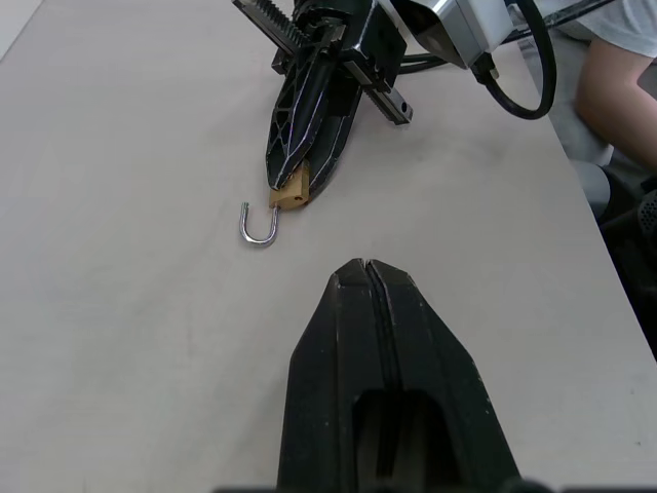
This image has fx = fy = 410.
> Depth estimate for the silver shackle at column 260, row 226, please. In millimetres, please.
Depth: 188 millimetres.
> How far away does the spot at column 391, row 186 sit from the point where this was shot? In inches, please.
The camera is 8.0 inches from the spot at column 391, row 186.
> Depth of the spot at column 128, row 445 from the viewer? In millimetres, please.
The spot at column 128, row 445 sits about 138 millimetres away.
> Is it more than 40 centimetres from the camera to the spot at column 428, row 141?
No
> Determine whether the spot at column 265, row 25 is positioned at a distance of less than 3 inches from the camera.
No
